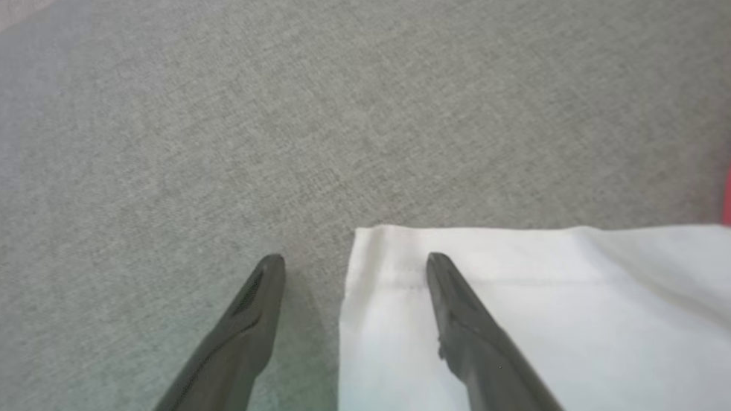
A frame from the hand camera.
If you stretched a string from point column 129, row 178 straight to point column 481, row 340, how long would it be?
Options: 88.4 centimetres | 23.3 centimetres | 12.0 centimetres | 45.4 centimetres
12.0 centimetres

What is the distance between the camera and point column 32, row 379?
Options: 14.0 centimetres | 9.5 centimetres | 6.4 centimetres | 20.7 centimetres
9.5 centimetres

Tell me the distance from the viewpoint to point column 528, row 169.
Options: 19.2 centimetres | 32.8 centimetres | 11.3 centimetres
11.3 centimetres

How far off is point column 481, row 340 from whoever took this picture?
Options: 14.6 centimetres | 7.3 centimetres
7.3 centimetres

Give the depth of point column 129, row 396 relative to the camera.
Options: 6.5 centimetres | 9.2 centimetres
9.2 centimetres

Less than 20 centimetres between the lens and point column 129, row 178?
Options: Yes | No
Yes

